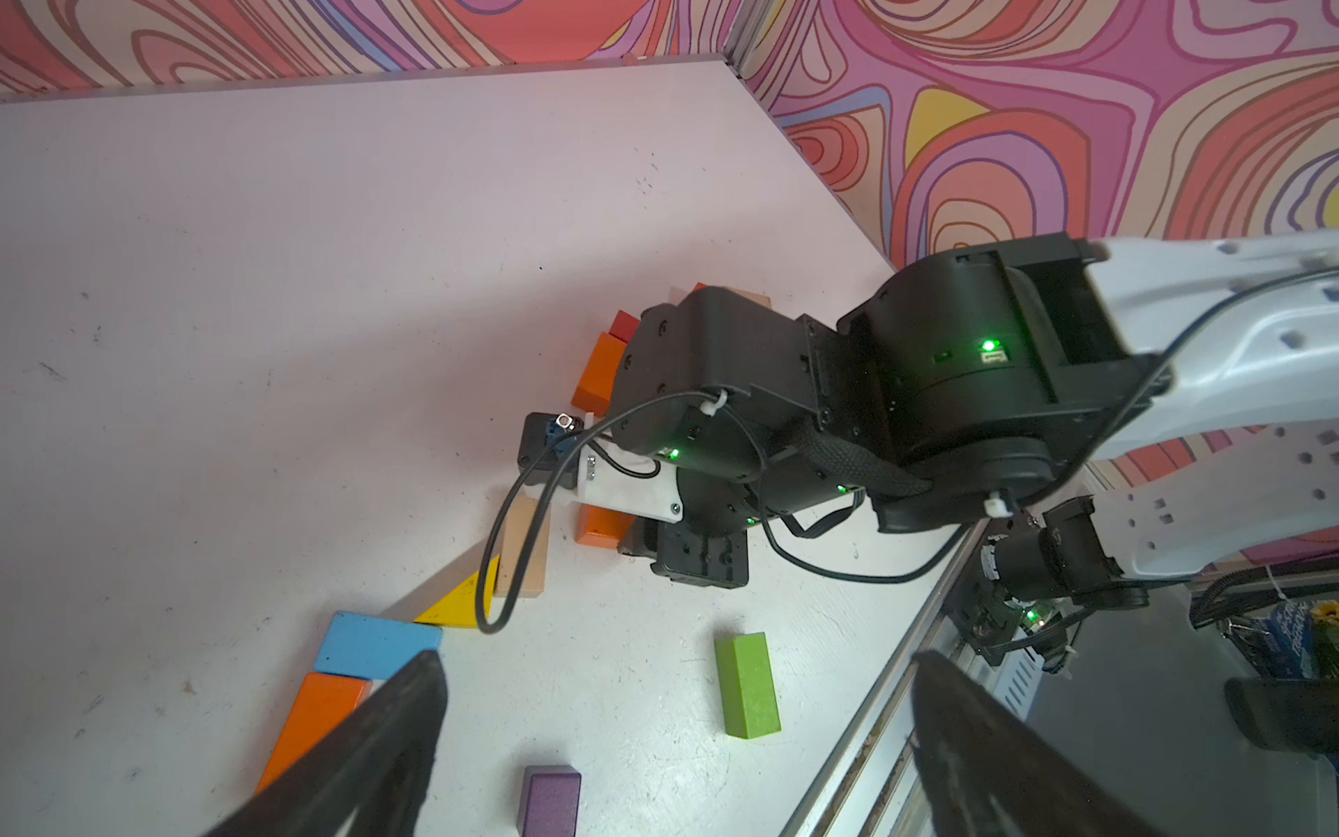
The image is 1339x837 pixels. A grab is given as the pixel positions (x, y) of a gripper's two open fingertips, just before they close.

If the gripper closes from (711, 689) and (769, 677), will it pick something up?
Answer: Yes

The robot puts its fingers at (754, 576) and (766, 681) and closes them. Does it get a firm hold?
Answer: No

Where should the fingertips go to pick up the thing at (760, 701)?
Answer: [[734, 628], [748, 745]]

